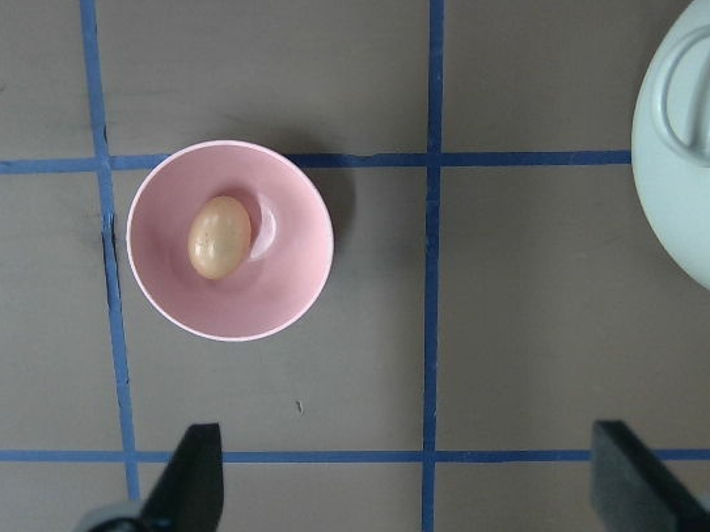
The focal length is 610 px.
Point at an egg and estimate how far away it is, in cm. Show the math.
Position in the image: (219, 231)
Endpoints: (219, 197), (219, 278)
Size in pixels = 278 - 197 = 81 px
True size ≈ 5.7 cm
Distance = focal length × true size / size in pixels = 610 × 5.7 / 81 = 42.9 cm
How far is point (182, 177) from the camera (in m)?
0.408
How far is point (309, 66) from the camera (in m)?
0.424
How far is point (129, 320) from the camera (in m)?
0.466
